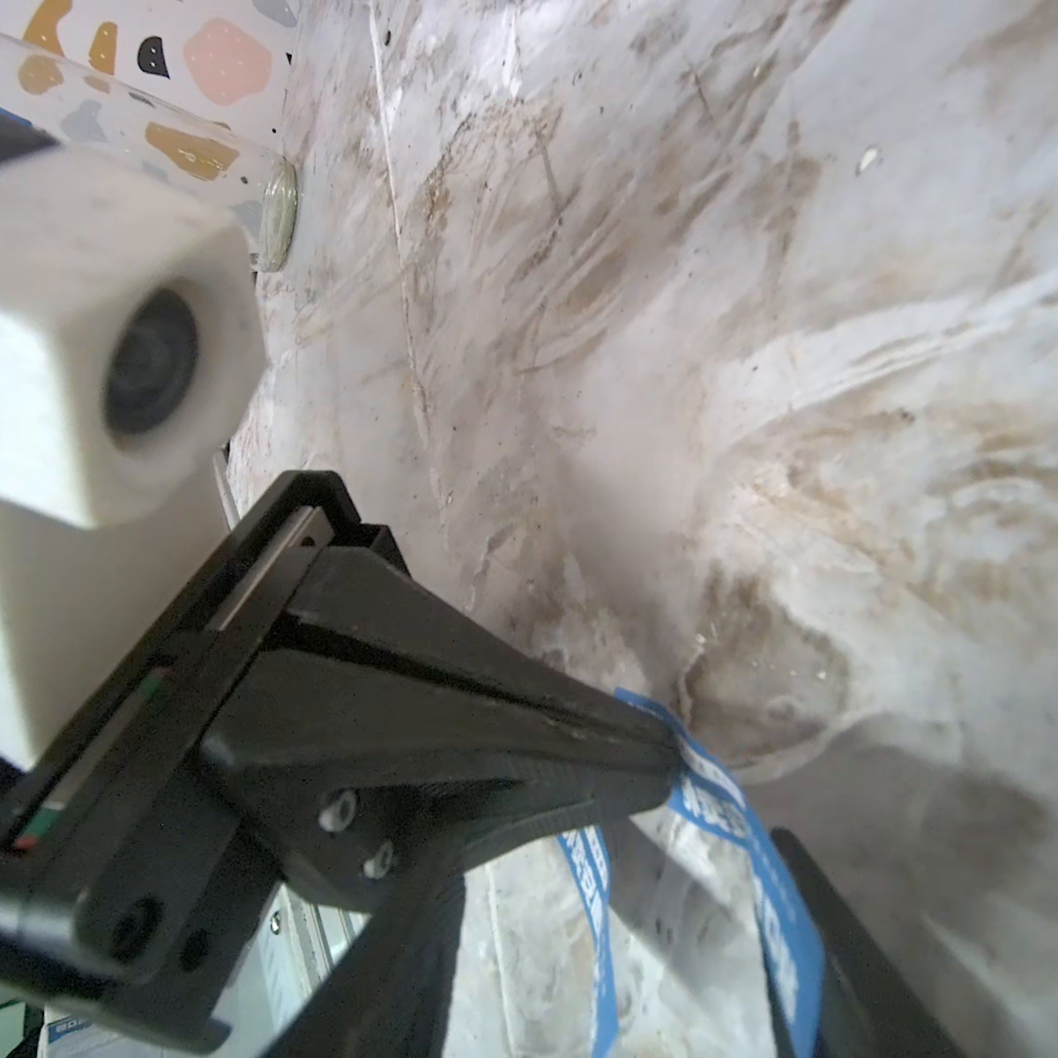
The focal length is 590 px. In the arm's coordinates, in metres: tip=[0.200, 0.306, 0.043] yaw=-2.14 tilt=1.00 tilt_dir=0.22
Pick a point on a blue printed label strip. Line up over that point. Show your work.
Blue printed label strip: pixel (708, 799)
Spot straight below the gripper: (723, 827)
Error right in the picture ~ -0.004 m
Error up in the picture ~ 0.005 m
Picture right, in the arm's axes = (cos(yaw), sin(yaw)) = (cos(-2.14), sin(-2.14)) = (-0.539, -0.842)
Picture up, in the arm's axes = (-sin(yaw), cos(yaw)) = (0.842, -0.539)
Move = error right * picture right + error up * picture up = -0.004 * (-0.539, -0.842) + 0.005 * (0.842, -0.539) = (0.006, 0.001) m
New position = tip + move = (0.200, 0.306) + (0.006, 0.001) = (0.206, 0.307) m
Distance to move = sqrt(0.006**2 + 0.001**2) = 0.006 m
Lined up to begin with (within 0.02 m)? 0.006 < 0.02, so yes
